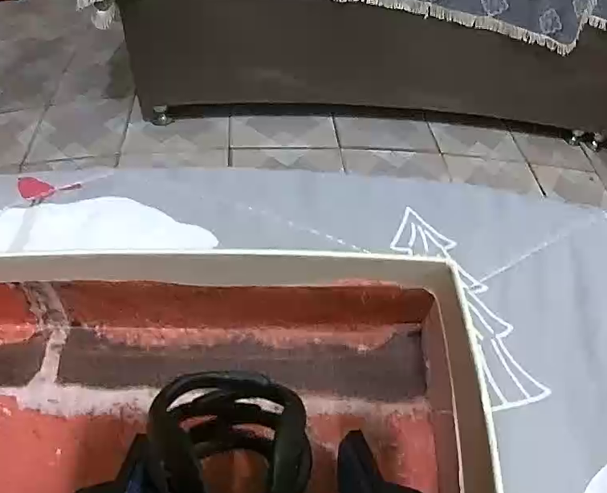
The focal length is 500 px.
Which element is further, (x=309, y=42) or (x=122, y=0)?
(x=309, y=42)

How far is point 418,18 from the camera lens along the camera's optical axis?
46.82 inches

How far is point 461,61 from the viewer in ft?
4.27

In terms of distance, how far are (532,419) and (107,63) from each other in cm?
188.5

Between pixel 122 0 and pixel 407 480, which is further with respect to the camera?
pixel 122 0

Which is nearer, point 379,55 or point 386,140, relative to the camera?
point 379,55

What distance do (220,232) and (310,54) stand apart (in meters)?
1.21

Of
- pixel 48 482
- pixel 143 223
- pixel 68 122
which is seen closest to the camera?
pixel 48 482

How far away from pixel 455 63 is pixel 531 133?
46.9 cm

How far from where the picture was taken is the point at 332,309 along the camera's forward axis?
145mm

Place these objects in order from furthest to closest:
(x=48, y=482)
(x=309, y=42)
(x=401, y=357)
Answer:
(x=309, y=42), (x=401, y=357), (x=48, y=482)

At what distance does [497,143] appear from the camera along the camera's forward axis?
1.51m

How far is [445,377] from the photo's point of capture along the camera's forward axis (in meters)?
0.13

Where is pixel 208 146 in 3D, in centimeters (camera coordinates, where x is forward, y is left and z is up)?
(137.5, 26.3, 28.8)

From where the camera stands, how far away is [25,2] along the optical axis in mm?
2158

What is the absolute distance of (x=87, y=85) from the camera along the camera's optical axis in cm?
157.7

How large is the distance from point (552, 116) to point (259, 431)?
5.396 ft

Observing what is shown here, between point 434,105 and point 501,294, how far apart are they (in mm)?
1382

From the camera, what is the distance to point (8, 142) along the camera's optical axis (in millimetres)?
1370

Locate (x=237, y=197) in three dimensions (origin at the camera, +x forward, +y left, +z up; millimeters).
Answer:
(188, 25, 19)

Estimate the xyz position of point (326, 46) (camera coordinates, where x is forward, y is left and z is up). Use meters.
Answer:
(1.258, -0.072, 0.536)

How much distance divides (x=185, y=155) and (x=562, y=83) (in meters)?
1.17

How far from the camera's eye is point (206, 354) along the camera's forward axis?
14.4 cm
